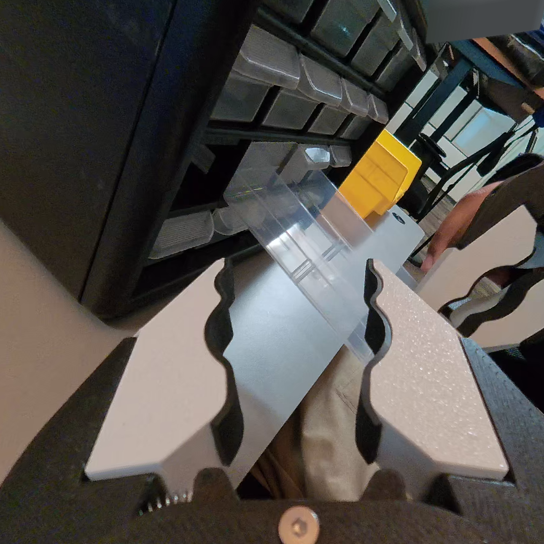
far object the spot at pixel (300, 329) vs the spot at pixel (14, 239): spot at pixel (300, 329)
estimated depth of the spot at pixel (445, 340) (centimeters): 8.6
Distance (the spot at pixel (469, 430), the spot at pixel (168, 272)) (centimeters): 18.4
the spot at pixel (469, 430) or the spot at pixel (322, 454) in front: spot at pixel (469, 430)
the spot at pixel (424, 328) depth value (centimeters): 9.1
